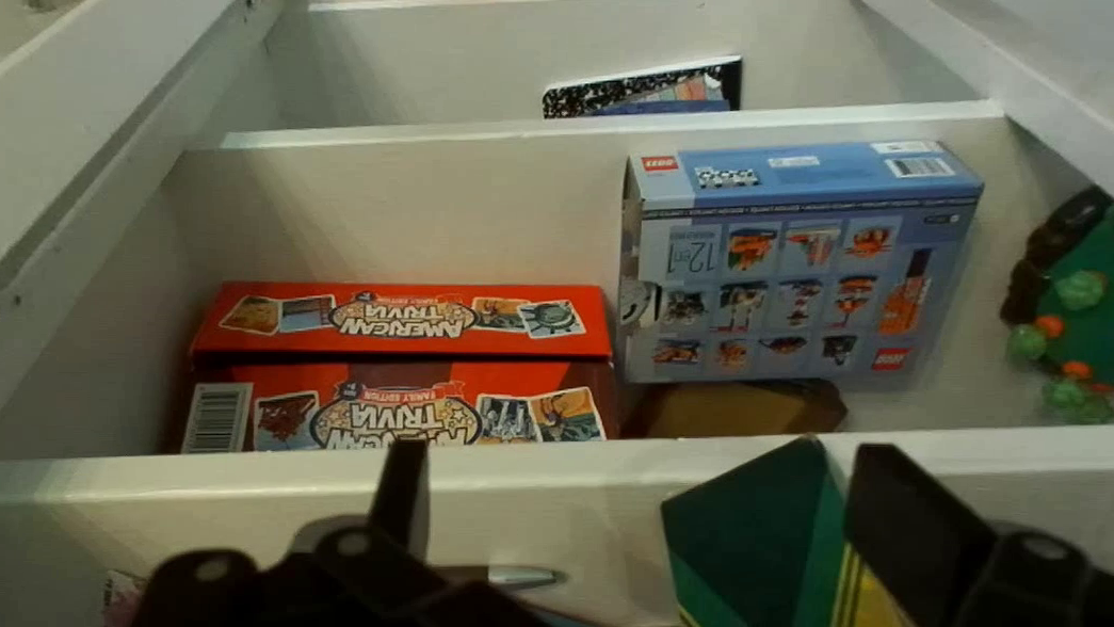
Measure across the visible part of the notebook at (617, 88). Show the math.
Physical size ≈ 18.1 cm
Opposite edges: (544, 93), (741, 82)
Size in pixels = sqrt((741 - 544)^2 + (93 - 82)^2) = 197 px
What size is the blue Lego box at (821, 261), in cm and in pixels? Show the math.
Physical size ≈ 19.7 cm
Opposite edges: (624, 263), (963, 260)
Size in pixels = sqrt((963 - 624)^2 + (263 - 260)^2) = 339 px
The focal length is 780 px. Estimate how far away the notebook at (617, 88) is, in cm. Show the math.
Depth = focal length * physical size / size in pixels = 780 * 18.1 / 197 = 71.7 cm
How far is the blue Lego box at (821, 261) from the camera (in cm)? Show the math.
Depth = focal length * physical size / size in pixels = 780 * 19.7 / 339 = 45.3 cm
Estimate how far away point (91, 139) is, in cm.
35.3
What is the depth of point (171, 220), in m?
0.51
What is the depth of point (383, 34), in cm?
70.5
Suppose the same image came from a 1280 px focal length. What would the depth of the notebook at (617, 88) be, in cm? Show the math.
Depth = focal length * physical size / size in pixels = 1280 * 18.1 / 197 = 117.6 cm
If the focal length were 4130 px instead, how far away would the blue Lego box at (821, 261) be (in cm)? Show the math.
Depth = focal length * physical size / size in pixels = 4130 * 19.7 / 339 = 240.0 cm
